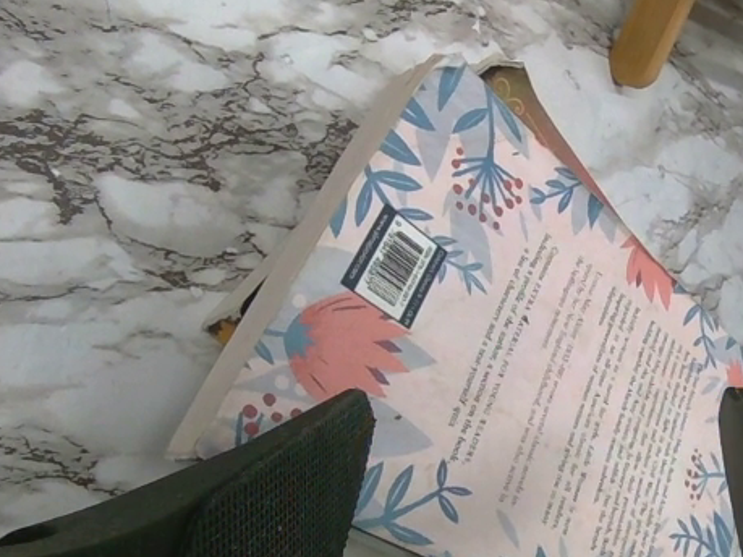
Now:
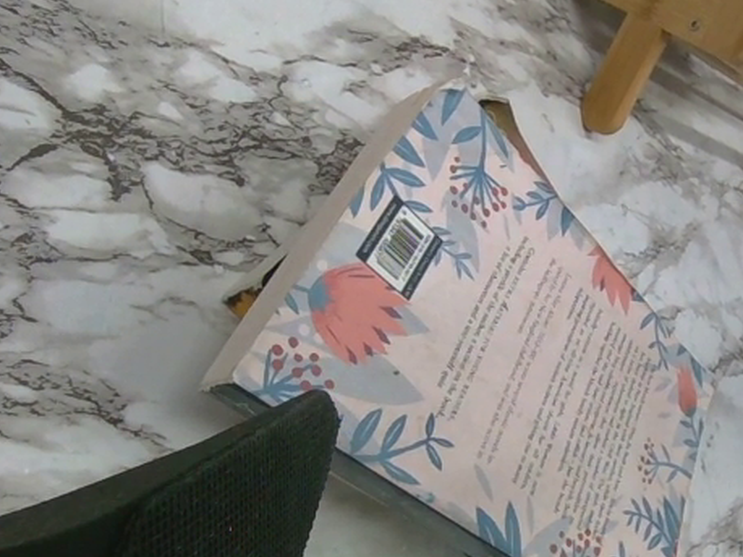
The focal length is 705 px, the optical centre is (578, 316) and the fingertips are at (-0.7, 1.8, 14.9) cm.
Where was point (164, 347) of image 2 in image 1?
[138, 389]
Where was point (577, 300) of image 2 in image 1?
[609, 301]
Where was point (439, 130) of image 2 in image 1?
[436, 118]
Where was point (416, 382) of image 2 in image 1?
[423, 426]
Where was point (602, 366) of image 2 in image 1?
[641, 374]
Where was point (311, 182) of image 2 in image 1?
[300, 177]
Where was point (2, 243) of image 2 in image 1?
out of view
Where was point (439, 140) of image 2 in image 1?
[437, 130]
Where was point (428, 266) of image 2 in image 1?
[430, 284]
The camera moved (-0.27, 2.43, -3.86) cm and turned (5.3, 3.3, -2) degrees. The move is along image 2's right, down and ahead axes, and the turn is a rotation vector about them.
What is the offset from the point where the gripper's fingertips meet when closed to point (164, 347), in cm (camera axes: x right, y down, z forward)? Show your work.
In image 1: (138, 389)
Lens distortion: small
Corrected for the turn = (138, 389) rotated by (-5.3, -3.3, 2) degrees = (69, 443)
Shift in y = 443 - 347 = 96 px
Pixels from centre = 443 - 316 = 127 px
Depth = (focal length · move down - pixels from centre · move ahead) / shift = (705 · 2.43 - 127 · (-3.86)) / 96 = (1713.15 - (-490.22)) / 96 = 2203.37 / 96 = 23.0 cm
Right of the camera ≈ -13.7 cm
Down from the camera ≈ 1.0 cm
Offset = (right, down, depth) - fingertips = (-13.7, 1.0, 23.0) - (-0.7, 1.8, 14.9) = (-13.0, -0.8, 8.1) cm
Between the fingers? no
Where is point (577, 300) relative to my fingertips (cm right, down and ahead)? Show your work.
In image 1: (609, 301)
Lens distortion: small
Corrected for the turn = (609, 301) rotated by (-5.3, -3.3, 2) degrees = (568, 367)
Shift in y = 367 - 300 = 67 px
Pixels from centre = 367 - 316 = 51 px
Depth = (focal length · move down - pixels from centre · move ahead) / shift = (705 · 2.43 - 51 · (-3.86)) / 67 = (1713.15 - (-196.86)) / 67 = 1910.01 / 67 = 28.5 cm
Right of the camera = (x - centre x) · depth / focal length = (577 - 578) · 28.5 / 705 = 0.0 cm
Down from the camera = (y - centre y) · depth / focal length = (300 - 316) · 28.5 / 705 = -0.6 cm
Offset = (right, down, depth) - fingertips = (0.0, -0.6, 28.5) - (-0.7, 1.8, 14.9) = (0.7, -2.4, 13.6) cm
Between the fingers? no
